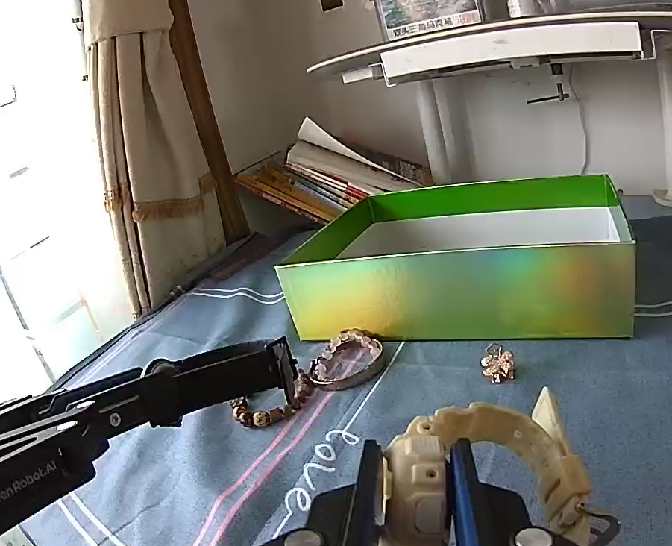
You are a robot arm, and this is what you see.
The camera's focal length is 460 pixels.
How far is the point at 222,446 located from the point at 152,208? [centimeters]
roughly 40.2 cm
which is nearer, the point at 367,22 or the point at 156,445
the point at 156,445
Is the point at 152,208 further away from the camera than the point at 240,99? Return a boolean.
false
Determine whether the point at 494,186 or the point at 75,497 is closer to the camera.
the point at 75,497
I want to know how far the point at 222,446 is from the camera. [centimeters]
roughly 29.4 cm
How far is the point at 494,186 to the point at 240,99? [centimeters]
roughly 48.5 cm
